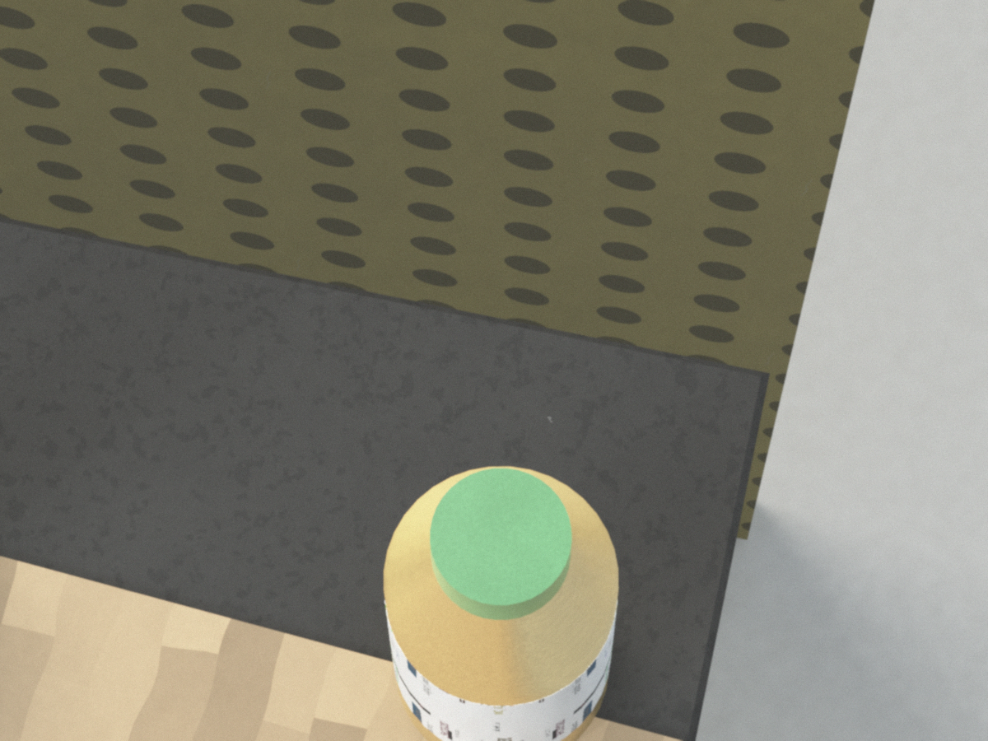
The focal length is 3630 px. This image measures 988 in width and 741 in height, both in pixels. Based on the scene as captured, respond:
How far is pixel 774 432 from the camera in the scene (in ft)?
5.754

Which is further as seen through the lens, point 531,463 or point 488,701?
point 531,463

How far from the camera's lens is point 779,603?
68.02 inches

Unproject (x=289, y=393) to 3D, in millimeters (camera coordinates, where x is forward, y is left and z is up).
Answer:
(900, 51, -6)

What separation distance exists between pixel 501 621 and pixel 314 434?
13.5cm

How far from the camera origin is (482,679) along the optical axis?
78.9cm

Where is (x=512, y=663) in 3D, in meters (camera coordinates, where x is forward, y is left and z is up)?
(0.785, -0.004, -0.063)

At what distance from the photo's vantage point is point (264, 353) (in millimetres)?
904

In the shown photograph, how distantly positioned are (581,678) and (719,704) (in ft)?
2.997

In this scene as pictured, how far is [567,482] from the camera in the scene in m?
0.893

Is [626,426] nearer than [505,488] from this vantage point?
No

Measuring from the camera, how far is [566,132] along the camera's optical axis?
1.290 m

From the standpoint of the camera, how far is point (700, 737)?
5.604 feet

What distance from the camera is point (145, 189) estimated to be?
1446mm

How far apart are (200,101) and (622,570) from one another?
497mm

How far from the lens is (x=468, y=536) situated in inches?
30.14

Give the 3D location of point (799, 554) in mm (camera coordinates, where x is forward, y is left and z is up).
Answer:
(1735, -146, -88)

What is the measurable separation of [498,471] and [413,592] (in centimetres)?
3.7

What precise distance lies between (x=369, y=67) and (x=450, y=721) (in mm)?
481

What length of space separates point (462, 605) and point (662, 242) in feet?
2.023
